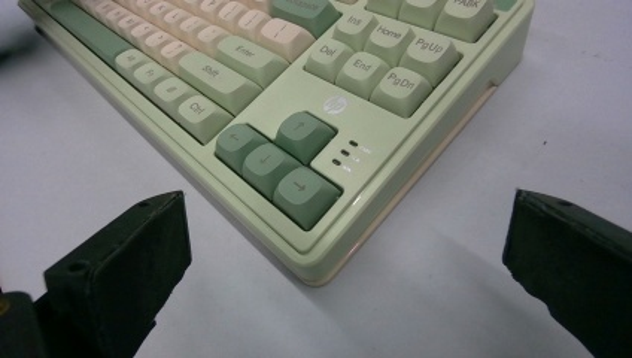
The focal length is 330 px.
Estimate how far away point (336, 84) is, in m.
0.140
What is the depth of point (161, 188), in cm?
16.1
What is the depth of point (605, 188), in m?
0.119
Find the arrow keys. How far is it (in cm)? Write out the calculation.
Position in the image: (276, 164)
Edge pixels: (253, 184), (282, 152)
Size in pixels = sqrt((282 - 253)^2 + (184 - 152)^2) = 43 px
True size ≈ 1.6 cm
Distance from the camera = focal length * true size / size in pixels = 330 * 1.6 / 43 = 12.3 cm
